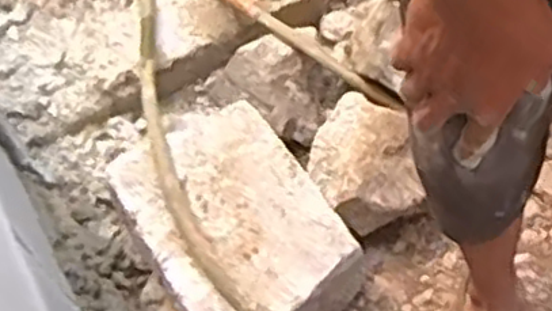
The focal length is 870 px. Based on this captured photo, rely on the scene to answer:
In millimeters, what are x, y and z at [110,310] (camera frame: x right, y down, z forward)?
(-188, 178, 1036)

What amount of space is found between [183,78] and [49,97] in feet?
0.581

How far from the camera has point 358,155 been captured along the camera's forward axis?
989 mm

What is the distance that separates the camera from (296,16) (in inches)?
48.80

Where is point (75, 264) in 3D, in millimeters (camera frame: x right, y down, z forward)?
(-233, 128, 1065)

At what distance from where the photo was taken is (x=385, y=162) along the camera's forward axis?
0.996 meters

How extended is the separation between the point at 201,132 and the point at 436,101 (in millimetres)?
553

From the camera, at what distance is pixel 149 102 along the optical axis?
3.595 ft

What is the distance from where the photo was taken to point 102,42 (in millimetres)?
1252

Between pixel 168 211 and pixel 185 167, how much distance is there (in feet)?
0.230

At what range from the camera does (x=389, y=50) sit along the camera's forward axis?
1.041 meters

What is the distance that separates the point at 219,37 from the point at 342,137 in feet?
1.002

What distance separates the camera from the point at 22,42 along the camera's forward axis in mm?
1271

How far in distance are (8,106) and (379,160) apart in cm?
52.1

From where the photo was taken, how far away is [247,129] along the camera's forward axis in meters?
1.059

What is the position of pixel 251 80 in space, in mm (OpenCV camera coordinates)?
(-30, -97, 1146)

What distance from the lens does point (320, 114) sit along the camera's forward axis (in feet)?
3.778
